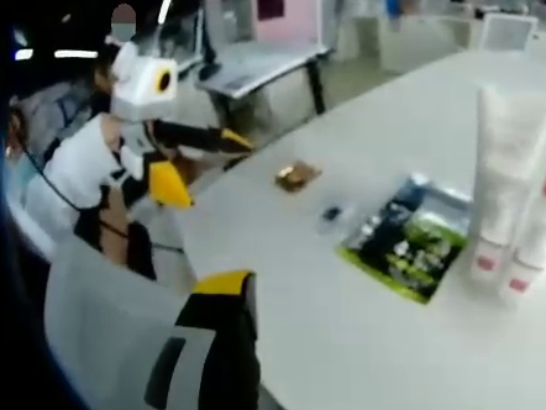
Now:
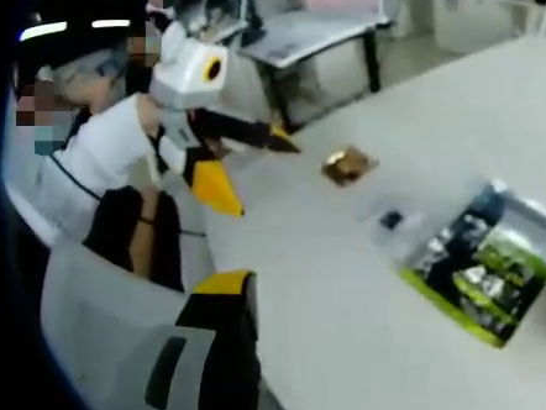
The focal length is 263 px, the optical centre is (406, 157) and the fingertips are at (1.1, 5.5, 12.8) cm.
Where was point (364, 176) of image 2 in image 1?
[310, 183]
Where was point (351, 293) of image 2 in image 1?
[302, 272]
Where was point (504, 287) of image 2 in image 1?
[425, 256]
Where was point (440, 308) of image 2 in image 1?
[372, 276]
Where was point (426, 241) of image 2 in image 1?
[359, 226]
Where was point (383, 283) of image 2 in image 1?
[327, 263]
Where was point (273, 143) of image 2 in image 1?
[226, 146]
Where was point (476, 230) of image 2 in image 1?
[400, 214]
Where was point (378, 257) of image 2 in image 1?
[322, 244]
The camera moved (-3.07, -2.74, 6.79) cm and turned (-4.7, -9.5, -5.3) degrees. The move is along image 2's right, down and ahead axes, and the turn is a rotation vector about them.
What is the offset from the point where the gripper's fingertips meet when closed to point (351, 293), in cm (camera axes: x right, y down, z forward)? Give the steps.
Same point in image 1: (302, 272)
Lens distortion: large, but it mostly cancels out here
With the camera's turn undone = (302, 272) rotated by (4.7, 9.5, 5.3) degrees = (344, 235)
Parallax in y = 235 - 293 = -58 px
Pixels from centre = 235 - 157 = 78 px
Depth = (focal length * move down - pixels from centre * move ahead) / parallax = (263 * (-2.74) - 78 * 6.79) / (-58) = (-720.62 - 529.62) / (-58) = -1250.24 / (-58) = 21.6 cm
Right of the camera ~ -5.1 cm
Down from the camera ~ 12.6 cm
Offset = (right, down, depth) - fingertips = (-5.1, 12.6, 21.6) - (1.1, 5.5, 12.8) = (-6.2, 7.1, 8.8) cm
Is that point where the fingertips would close? no
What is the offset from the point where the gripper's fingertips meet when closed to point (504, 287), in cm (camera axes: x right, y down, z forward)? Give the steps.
Same point in image 1: (425, 256)
Lens distortion: too large to triangulate
Depth by eye ~ 19.9 cm
Right of the camera ~ 8.6 cm
Down from the camera ~ 11.4 cm
Offset = (right, down, depth) - fingertips = (8.6, 11.4, 19.9) - (1.1, 5.5, 12.8) = (7.5, 5.9, 7.1) cm
Is that point where the fingertips would close? no
